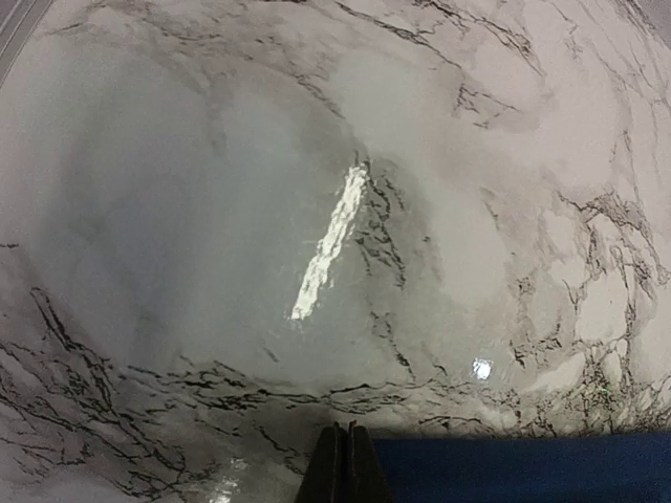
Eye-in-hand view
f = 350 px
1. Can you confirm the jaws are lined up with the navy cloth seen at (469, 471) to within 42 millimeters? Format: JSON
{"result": false}
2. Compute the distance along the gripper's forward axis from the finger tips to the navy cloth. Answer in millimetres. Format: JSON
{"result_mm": 9}
